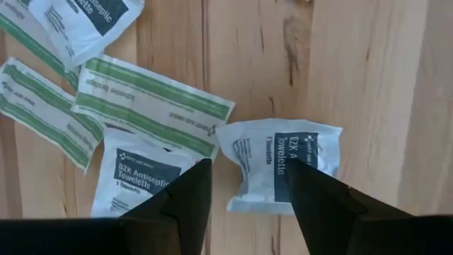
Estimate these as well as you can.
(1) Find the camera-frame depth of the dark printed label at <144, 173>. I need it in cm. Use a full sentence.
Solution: From the look of it, the dark printed label at <144, 173> is 12.3 centimetres from the camera.
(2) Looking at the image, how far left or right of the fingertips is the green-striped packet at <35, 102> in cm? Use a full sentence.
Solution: Lining my fingers up with the green-striped packet at <35, 102> takes a sideways move of 12.3 centimetres to the left.
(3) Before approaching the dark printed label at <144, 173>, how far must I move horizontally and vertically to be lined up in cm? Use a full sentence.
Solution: Before approaching the dark printed label at <144, 173>, the arm must first move 5.7 centimetres to the left and 1.0 centimetres down.
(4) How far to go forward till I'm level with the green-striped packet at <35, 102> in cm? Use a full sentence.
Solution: The approach-axis offset between the TCP and the green-striped packet at <35, 102> is 3.3 centimetres.
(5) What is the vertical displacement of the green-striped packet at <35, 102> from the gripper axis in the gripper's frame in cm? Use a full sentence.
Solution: In tool coordinates, the vertical delta from the gripper's pointing axis to the green-striped packet at <35, 102> is 2.3 centimetres up.
